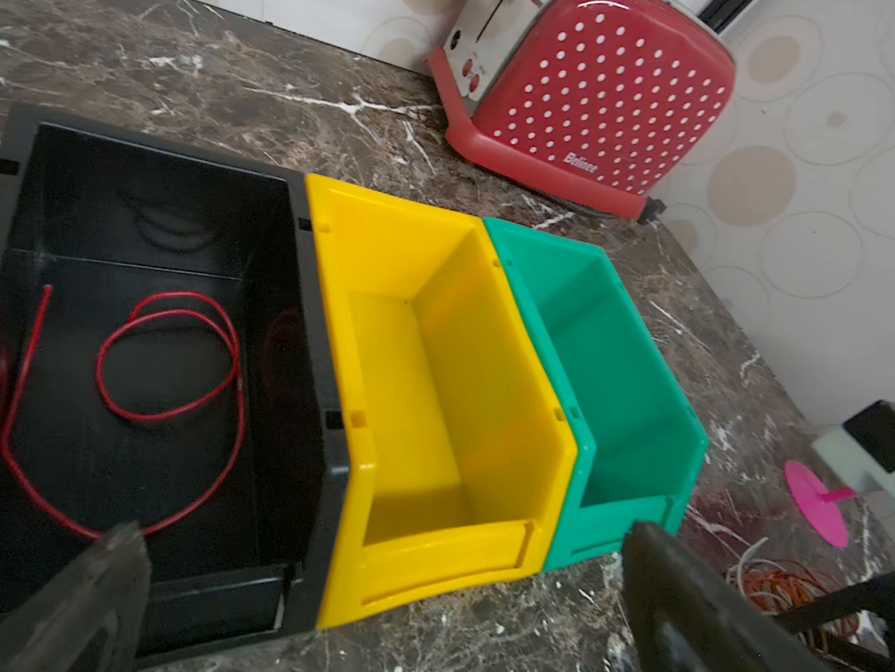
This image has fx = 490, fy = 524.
1. Measured only along the gripper's pointing direction, how far away from the fingertips is the black bin at column 116, row 216? A rough figure will do.
It's 6 inches.
2. Is the yellow plastic bin at column 459, row 434 found on the right side of the jaws from the camera's view? Yes or no?
Yes
3. How far must the end effector travel sideways and vertically to aim directly at the black bin at column 116, row 216? A rough figure will do.
Adjust 5 inches to the left and 0 inches up.
4. Find: distance between gripper tips and the green bin at column 637, row 431. A rough figure will do.
11 inches away.
